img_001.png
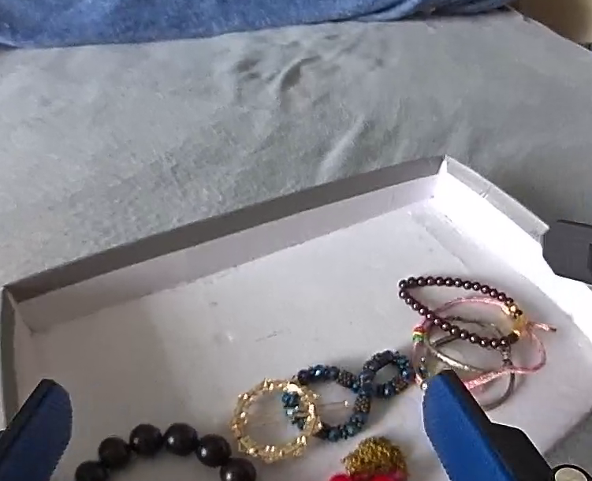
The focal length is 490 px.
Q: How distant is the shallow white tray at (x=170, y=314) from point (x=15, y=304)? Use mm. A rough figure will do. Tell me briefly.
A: Approximately 84 millimetres.
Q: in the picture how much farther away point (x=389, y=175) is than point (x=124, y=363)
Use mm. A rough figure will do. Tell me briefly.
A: Point (x=389, y=175) is farther by 85 millimetres.
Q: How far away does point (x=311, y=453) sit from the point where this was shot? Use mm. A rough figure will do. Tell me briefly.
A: Approximately 194 millimetres.
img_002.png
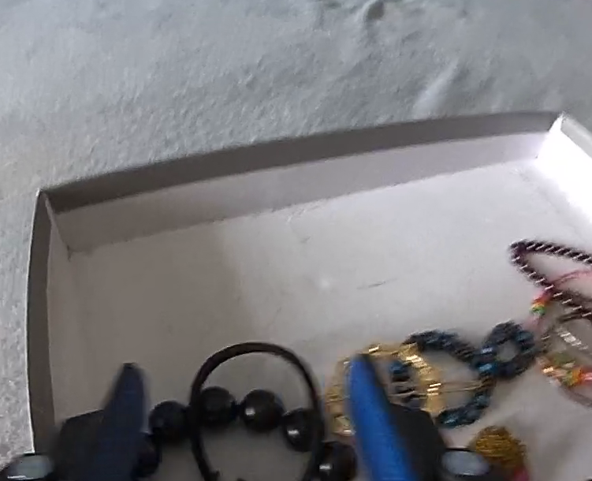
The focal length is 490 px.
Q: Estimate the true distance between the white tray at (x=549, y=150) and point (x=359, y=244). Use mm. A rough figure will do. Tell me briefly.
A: That's roughly 155 millimetres.
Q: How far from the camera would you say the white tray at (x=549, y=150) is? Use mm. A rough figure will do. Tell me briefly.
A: Estimated at 272 millimetres.
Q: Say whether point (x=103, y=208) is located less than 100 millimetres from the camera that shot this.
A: No.
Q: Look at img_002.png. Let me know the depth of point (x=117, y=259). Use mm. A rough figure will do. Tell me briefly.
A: Around 195 millimetres.
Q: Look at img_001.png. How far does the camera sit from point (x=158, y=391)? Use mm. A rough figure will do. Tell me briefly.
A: Around 214 millimetres.
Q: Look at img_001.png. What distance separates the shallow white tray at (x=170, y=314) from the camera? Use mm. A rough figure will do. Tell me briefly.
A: 252 millimetres, roughly.
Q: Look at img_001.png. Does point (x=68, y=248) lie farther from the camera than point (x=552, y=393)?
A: Yes.
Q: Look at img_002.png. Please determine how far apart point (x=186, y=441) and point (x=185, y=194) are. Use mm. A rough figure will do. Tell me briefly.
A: They're about 102 millimetres apart.
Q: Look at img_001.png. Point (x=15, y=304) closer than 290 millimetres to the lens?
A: Yes.
